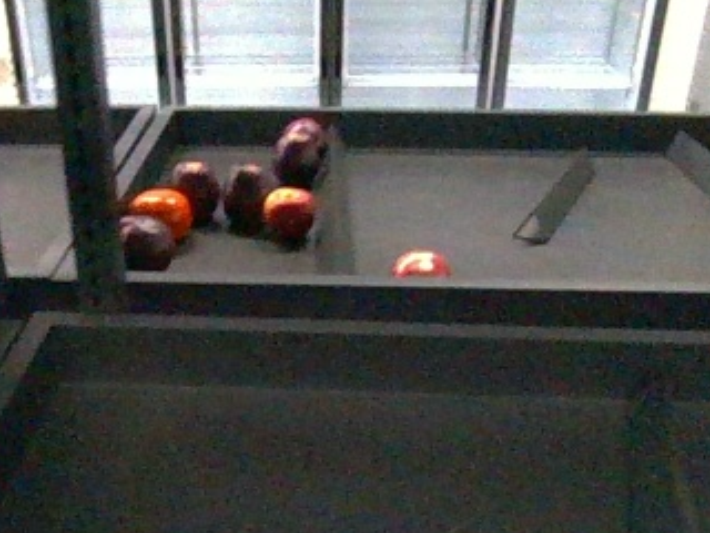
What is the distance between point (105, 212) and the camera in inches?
36.39

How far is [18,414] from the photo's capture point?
2.561ft

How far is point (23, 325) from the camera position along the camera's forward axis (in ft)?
2.897

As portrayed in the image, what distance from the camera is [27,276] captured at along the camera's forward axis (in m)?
0.960

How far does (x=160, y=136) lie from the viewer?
1.527 metres
